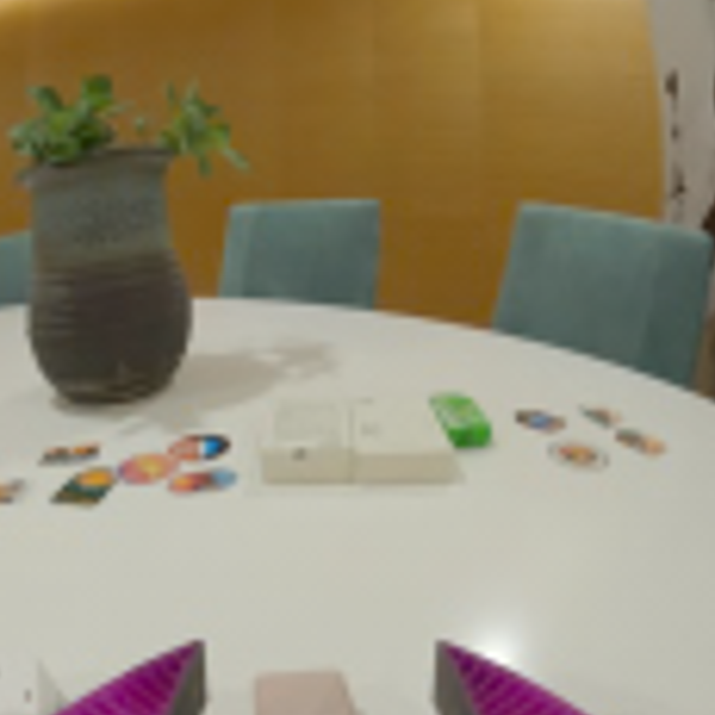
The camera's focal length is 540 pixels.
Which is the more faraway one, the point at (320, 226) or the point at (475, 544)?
The point at (320, 226).

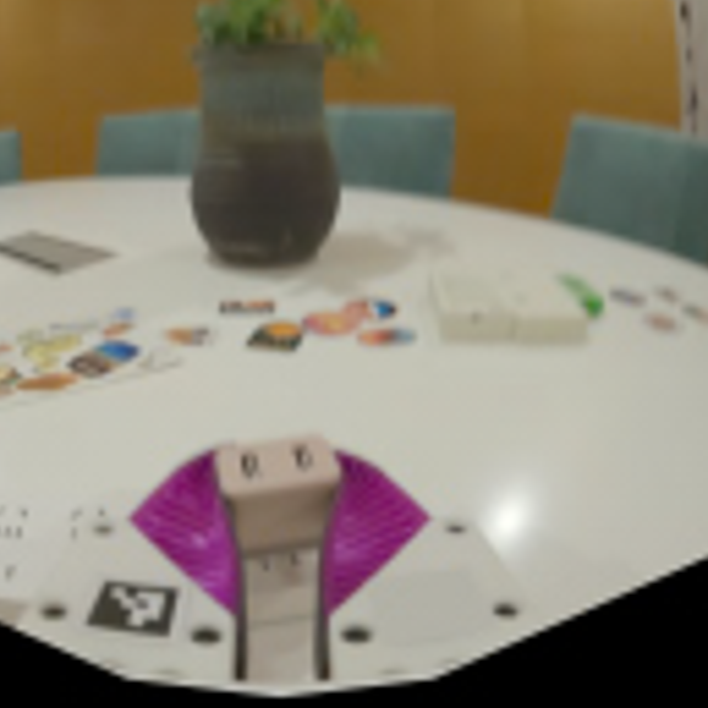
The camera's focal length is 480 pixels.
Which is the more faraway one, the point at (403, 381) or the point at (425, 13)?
The point at (425, 13).

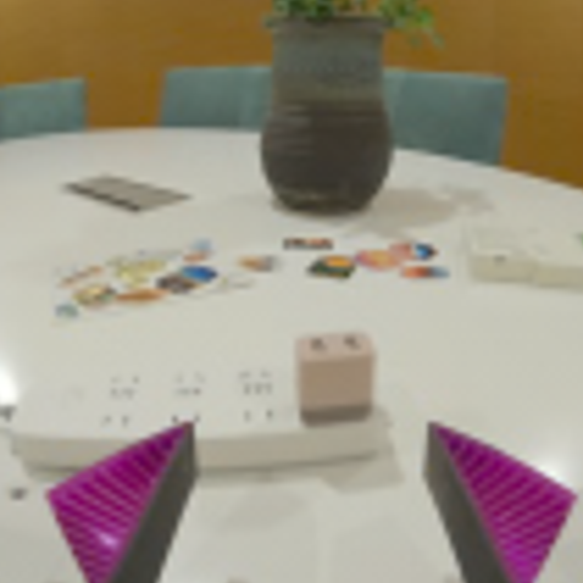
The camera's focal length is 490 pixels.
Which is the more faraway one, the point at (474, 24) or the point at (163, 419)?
The point at (474, 24).

